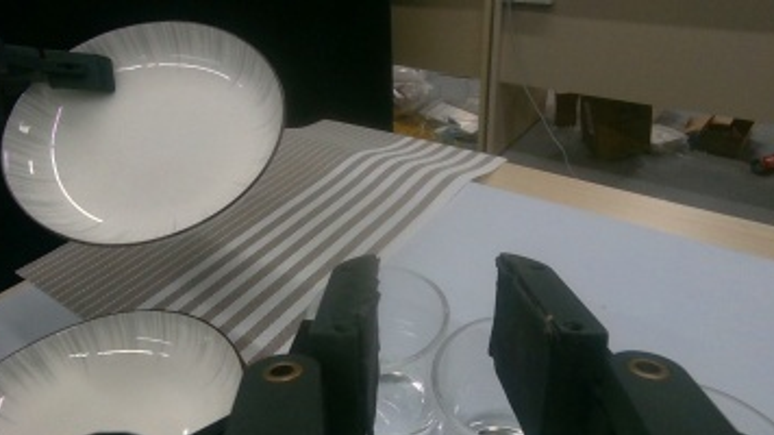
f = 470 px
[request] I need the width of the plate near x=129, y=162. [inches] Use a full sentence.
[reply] Edge to edge, the plate near x=129, y=162 spans 7.2in.
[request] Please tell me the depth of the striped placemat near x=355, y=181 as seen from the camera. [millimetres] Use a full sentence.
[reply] The striped placemat near x=355, y=181 lies at roughly 523mm from the camera.
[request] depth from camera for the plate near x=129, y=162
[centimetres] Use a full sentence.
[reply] The plate near x=129, y=162 appears at a camera distance of 32.6cm.
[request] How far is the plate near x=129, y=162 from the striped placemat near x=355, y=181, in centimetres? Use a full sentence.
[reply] distance from the plate near x=129, y=162 to the striped placemat near x=355, y=181 is roughly 24.2cm
